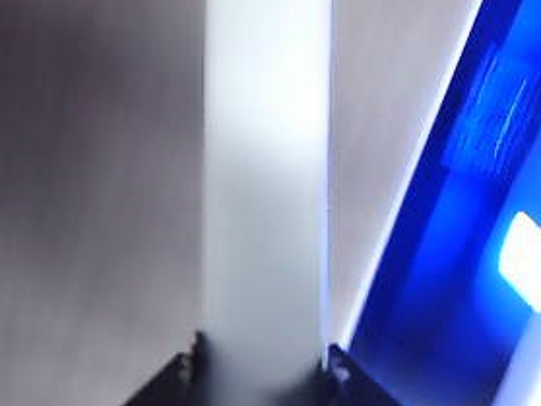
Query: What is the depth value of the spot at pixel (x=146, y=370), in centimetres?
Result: About 22.5 cm
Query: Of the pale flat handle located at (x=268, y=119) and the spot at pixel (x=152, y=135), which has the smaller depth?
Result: The pale flat handle located at (x=268, y=119)
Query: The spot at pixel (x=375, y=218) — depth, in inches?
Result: About 8.7 in
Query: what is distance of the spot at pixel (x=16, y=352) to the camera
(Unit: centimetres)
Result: About 22.4 cm
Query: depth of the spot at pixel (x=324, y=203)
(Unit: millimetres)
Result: About 121 mm
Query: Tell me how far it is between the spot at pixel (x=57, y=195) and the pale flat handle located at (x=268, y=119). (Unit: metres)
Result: About 0.114 m
